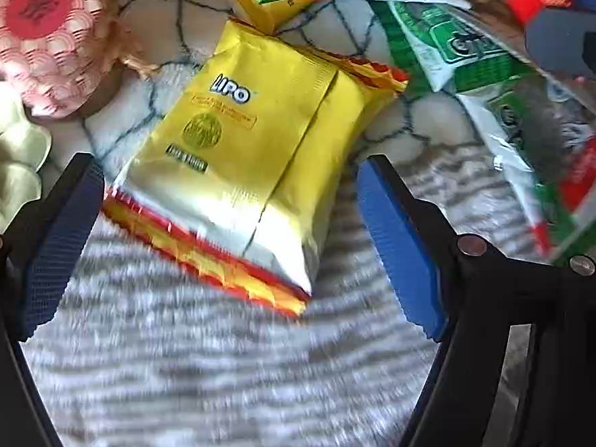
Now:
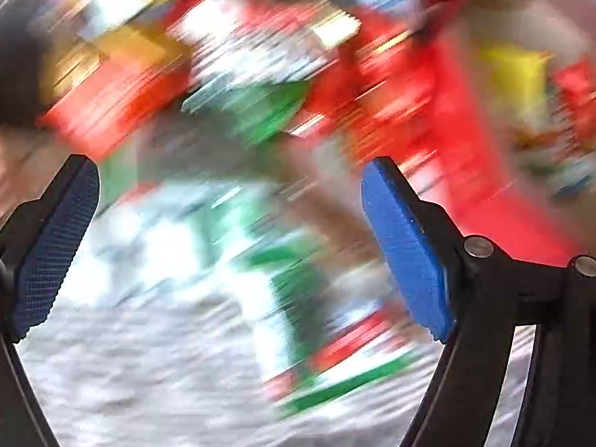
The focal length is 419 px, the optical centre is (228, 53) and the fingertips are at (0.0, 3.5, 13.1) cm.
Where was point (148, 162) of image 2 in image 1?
out of view
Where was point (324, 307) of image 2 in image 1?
[549, 132]
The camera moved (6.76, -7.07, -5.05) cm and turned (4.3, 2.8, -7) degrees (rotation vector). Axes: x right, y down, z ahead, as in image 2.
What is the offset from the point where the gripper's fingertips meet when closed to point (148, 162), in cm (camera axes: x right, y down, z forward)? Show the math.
Same point in image 1: out of view, so can't triangulate
Depth: about 19.8 cm
Right of the camera: about -3.9 cm
Down from the camera: about 5.4 cm
Offset = (right, down, depth) - fingertips = (-3.9, 5.4, 19.8) - (0.0, 3.5, 13.1) = (-3.9, 1.9, 6.7) cm
Between the fingers? no
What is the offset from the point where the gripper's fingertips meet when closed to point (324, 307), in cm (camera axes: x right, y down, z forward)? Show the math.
Same point in image 1: (549, 132)
Lens distortion: too large to triangulate
Depth: about 18.3 cm
Right of the camera: about 4.9 cm
Down from the camera: about 13.1 cm
Offset = (right, down, depth) - fingertips = (4.9, 13.1, 18.3) - (0.0, 3.5, 13.1) = (4.9, 9.6, 5.2) cm
Between the fingers? no
